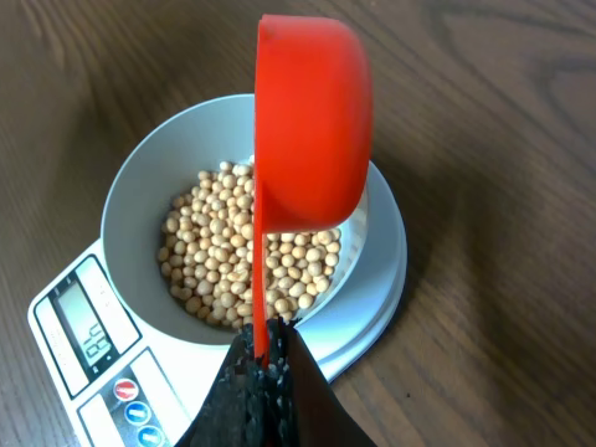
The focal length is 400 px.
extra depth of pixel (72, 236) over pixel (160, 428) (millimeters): 75
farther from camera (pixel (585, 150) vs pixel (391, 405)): pixel (585, 150)
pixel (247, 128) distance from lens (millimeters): 204
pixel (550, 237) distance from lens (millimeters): 233
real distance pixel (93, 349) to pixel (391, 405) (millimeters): 166
